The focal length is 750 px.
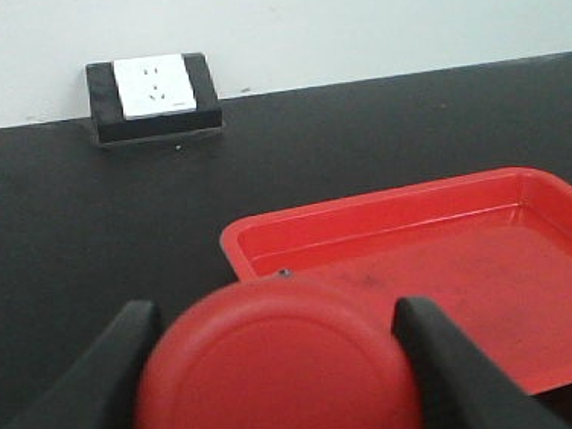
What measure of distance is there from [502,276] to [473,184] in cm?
11.3

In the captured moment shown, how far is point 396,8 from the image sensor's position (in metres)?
1.01

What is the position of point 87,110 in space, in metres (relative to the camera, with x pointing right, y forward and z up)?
(-0.247, 0.929, 0.130)

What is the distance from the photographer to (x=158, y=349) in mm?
101

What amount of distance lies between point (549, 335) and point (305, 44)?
22.05 inches

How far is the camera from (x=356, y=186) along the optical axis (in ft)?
2.50

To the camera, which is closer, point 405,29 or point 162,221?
point 162,221

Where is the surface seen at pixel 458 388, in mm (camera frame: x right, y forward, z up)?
(21, 91, -21)

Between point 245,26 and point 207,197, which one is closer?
point 207,197

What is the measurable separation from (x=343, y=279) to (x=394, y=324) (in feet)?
1.66

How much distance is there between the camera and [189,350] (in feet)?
0.32

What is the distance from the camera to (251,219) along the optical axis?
2.112 ft

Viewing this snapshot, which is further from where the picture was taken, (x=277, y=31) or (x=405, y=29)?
(x=405, y=29)

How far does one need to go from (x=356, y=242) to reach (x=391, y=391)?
57.4 cm

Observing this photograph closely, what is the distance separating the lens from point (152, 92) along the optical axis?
88.0 centimetres

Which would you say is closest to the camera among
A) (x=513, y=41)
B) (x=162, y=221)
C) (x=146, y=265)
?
(x=146, y=265)

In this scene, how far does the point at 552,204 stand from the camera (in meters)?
0.69

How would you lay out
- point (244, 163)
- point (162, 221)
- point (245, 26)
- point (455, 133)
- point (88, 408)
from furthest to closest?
point (245, 26) → point (455, 133) → point (244, 163) → point (162, 221) → point (88, 408)

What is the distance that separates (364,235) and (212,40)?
39.5cm

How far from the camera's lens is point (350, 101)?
0.97m

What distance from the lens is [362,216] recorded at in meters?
0.67

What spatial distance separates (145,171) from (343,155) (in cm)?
21.7

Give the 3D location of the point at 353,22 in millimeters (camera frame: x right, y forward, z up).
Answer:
(92, 994, 259)
